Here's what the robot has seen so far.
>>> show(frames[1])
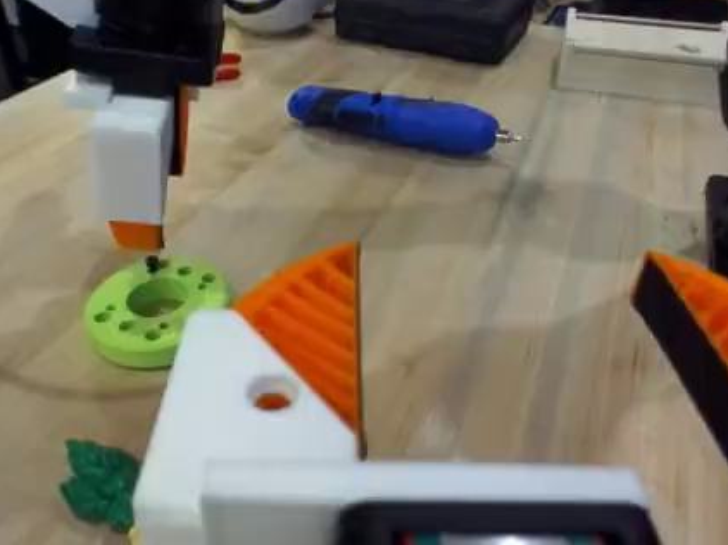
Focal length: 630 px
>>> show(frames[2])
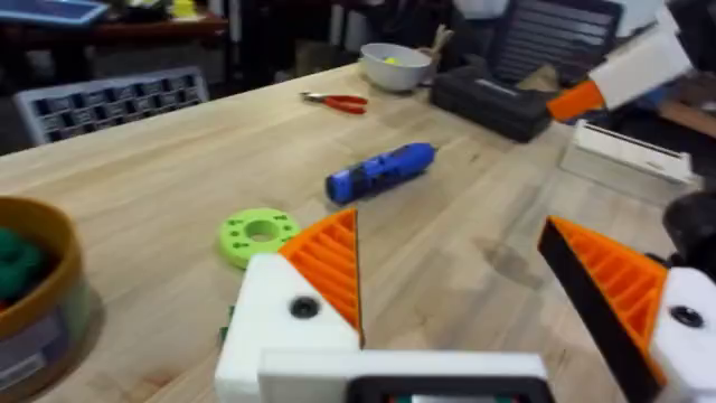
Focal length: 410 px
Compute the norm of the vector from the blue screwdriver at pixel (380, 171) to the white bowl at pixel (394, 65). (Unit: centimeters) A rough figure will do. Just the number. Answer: 37
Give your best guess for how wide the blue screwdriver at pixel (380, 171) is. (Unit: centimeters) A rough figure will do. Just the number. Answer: 5
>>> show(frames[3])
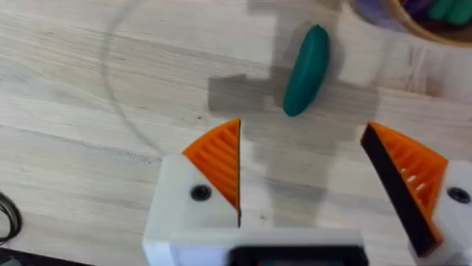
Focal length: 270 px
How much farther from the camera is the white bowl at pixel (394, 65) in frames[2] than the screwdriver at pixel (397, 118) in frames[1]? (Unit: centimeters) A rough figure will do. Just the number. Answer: 25
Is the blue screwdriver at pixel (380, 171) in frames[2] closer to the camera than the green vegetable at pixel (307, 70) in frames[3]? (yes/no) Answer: no
